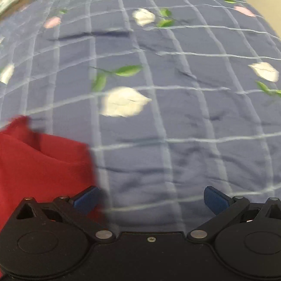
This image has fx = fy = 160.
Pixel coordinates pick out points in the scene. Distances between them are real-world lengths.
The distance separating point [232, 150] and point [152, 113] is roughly 9.6 cm.
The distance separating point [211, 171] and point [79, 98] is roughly 16.8 cm.
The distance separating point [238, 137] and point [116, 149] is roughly 13.5 cm.
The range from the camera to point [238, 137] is 15.8 cm.
